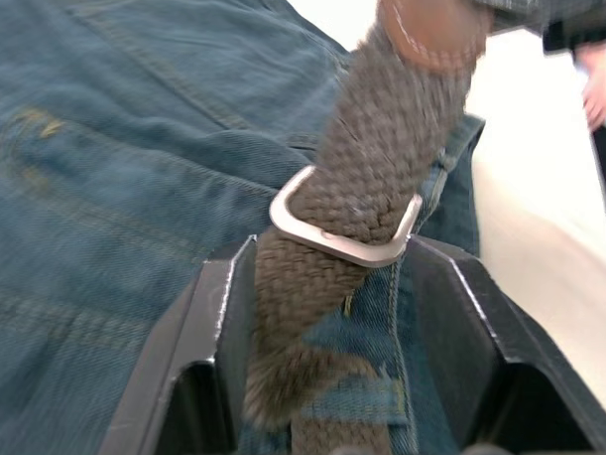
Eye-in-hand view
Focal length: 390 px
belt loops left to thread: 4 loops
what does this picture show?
A close-up from a gripper of a woven belt with a metal buckle over blue denim jeans on a pale surface.

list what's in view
jeans, woven belt, metal buckle, gripper fingers, pale surface

How far is the surface at <298, 14> to the braided belt at <376, 157>? Give it in mm. Number only.
263

am i right that the surface at <444, 42> is further from camera than the surface at <298, 14>
no

From the viewpoint of this shot, is the surface at <19, 335> under 69 mm away?
no

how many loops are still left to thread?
4 loops

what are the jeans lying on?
The jeans are on a pale, off-white surface.

What's the z-distance of the braided belt at <376, 157> from the camera? Give it in mm. Number only.
103

